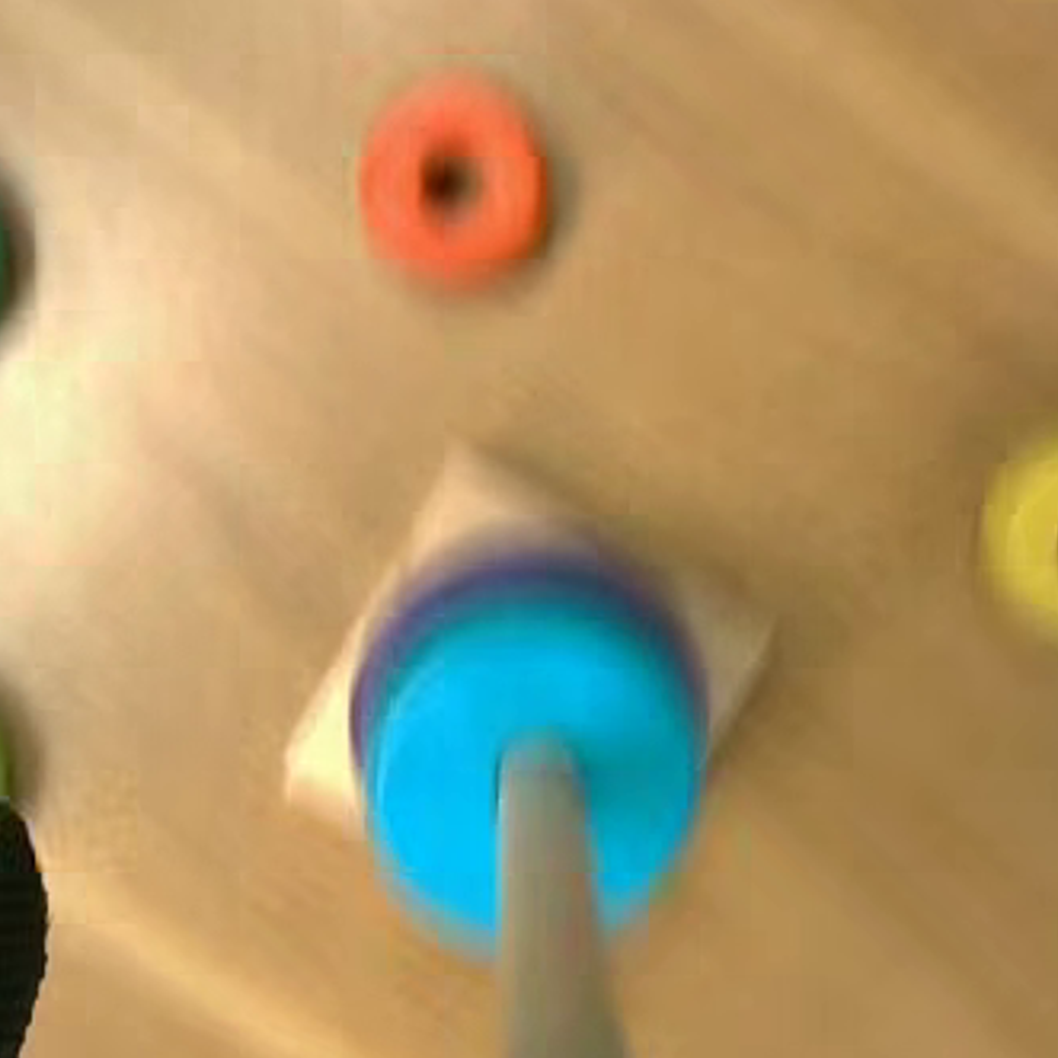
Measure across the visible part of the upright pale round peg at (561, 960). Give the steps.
Real size ≈ 1.3 cm
Endpoints: (496, 962), (608, 959)
Size in pixels = sqrt((608 - 496)^2 + (962 - 959)^2) = 112 px
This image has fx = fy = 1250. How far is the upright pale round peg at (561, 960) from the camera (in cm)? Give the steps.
Distance = focal length * real size / size in pixels = 1250 * 1.3 / 112 = 14.5 cm
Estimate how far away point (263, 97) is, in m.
0.293
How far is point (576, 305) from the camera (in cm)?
30.1
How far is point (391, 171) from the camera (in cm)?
27.7
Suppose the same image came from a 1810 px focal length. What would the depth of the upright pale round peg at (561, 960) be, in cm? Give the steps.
Distance = focal length * real size / size in pixels = 1810 * 1.3 / 112 = 21.0 cm
